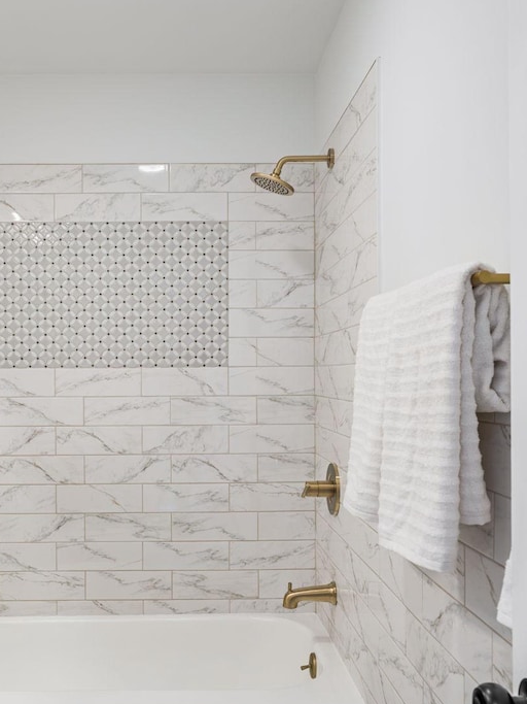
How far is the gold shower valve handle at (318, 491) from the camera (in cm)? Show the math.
Endpoints: (332, 463), (332, 516)
Actual size ≈ 18.8 cm
Size in pixels = 516 - 463 = 53 px
Focal length ≈ 710 px
Depth = focal length · actual size / size in pixels = 710 · 18.8 / 53 = 251.8 cm
